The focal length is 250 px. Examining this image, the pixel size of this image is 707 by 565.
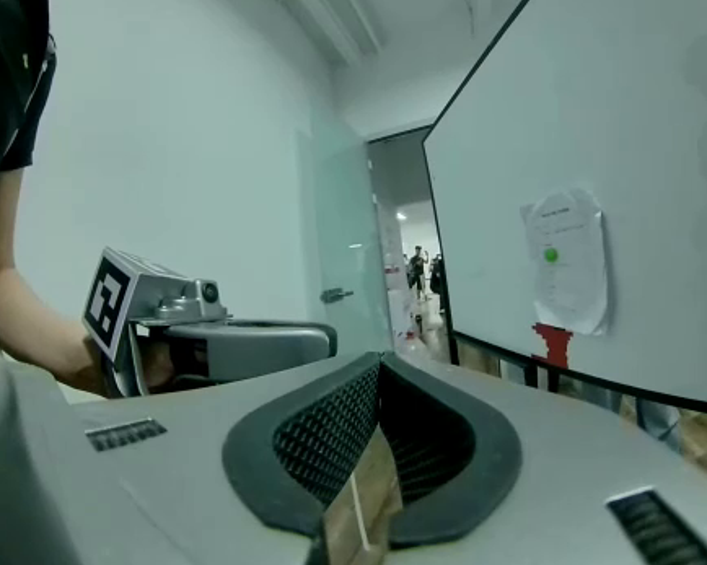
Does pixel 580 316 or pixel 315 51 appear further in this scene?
pixel 315 51

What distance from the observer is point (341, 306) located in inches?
58.31

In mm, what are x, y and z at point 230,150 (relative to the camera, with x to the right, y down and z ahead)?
(-651, -641, 1090)

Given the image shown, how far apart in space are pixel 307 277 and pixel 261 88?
4.145 feet

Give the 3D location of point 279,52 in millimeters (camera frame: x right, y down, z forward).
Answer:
(-642, -1710, 1364)

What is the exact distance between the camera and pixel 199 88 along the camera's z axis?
0.886 metres

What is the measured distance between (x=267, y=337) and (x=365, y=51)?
303.0cm

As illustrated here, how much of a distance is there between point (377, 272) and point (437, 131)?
4.072 ft

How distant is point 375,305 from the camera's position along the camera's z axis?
73.37 inches

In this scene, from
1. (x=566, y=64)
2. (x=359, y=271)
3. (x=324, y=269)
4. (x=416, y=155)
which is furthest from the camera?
(x=416, y=155)

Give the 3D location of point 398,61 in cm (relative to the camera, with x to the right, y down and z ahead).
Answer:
(39.3, -216.3, 178.1)

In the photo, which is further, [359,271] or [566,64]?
[359,271]

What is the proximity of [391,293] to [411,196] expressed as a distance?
0.967 m

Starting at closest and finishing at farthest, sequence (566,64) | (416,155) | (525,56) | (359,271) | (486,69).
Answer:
(566,64) → (525,56) → (486,69) → (359,271) → (416,155)

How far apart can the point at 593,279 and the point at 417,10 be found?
2871mm

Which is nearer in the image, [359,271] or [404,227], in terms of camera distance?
[359,271]

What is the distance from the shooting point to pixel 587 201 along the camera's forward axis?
1.038 ft

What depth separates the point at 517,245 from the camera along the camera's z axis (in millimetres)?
537

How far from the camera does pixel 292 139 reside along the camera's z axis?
151.4cm

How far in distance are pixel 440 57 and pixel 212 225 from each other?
2395 mm

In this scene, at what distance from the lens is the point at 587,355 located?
1.220 ft

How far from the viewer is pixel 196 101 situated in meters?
0.886

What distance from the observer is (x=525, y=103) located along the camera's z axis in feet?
1.258
